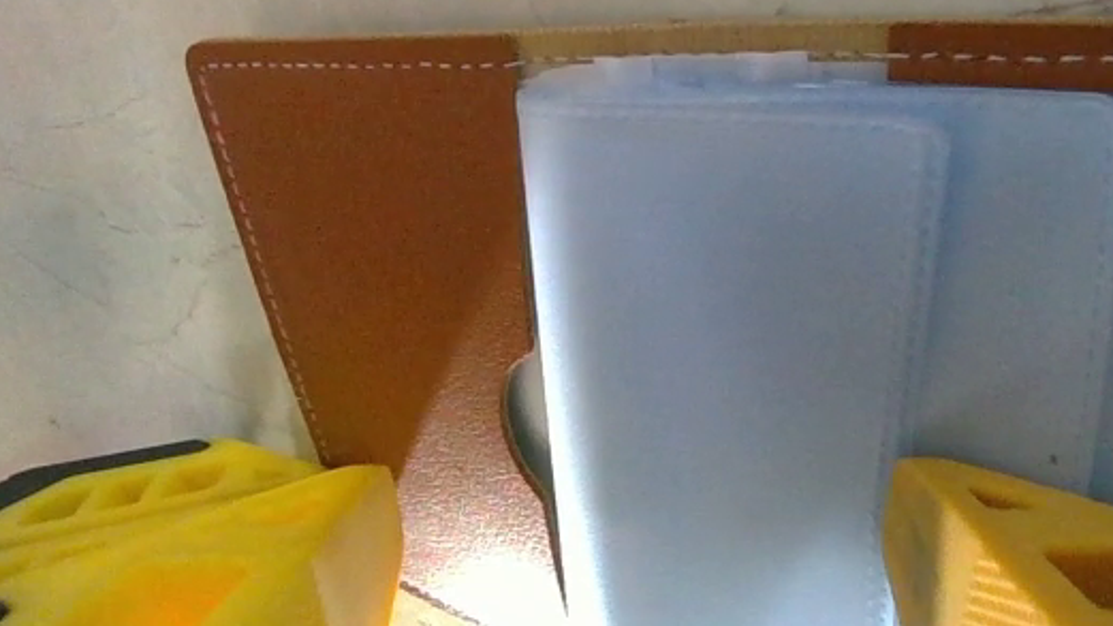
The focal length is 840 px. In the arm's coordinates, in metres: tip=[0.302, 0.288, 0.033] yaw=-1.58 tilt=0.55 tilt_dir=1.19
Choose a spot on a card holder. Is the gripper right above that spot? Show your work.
Card holder: at (733, 255)
Spot straight below the gripper: (684, 460)
Gap right in the picture ≈ 0.006 m
Gap up in the picture ≈ 0.027 m
Picture right, in the arm's axes = (cos(yaw), sin(yaw)) = (cos(-1.58), sin(-1.58)) = (-0.009, -1.000)
Picture up, in the arm's axes = (-sin(yaw), cos(yaw)) = (1.000, -0.009)
Move = gap right * picture right + gap up * picture up = 0.006 * (-0.009, -1.000) + 0.027 * (1.000, -0.009) = (0.027, -0.006) m
Target = tip + move = (0.302, 0.288) + (0.027, -0.006) = (0.329, 0.282) m
Distance to move = sqrt(0.027^2 + (-0.006)^2) = 0.028 m
Lined up (within 0.02 m)? 0.028 >= 0.02, so no
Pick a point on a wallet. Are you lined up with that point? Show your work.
Wallet: at (368, 157)
Spot straight below the gripper: (684, 460)
Gap right in the picture ≈ -0.048 m
Gap up in the picture ≈ 0.033 m
Picture right, in the arm's axes = (cos(yaw), sin(yaw)) = (cos(-1.58), sin(-1.58)) = (-0.009, -1.000)
Picture up, in the arm's axes = (-sin(yaw), cos(yaw)) = (1.000, -0.009)
Move = gap right * picture right + gap up * picture up = -0.048 * (-0.009, -1.000) + 0.033 * (1.000, -0.009) = (0.033, 0.048) m
Target = tip + move = (0.302, 0.288) + (0.033, 0.048) = (0.335, 0.336) m
Distance to move = sqrt(0.033^2 + 0.048^2) = 0.058 m
Lined up (within 0.02 m)? 0.058 >= 0.02, so no
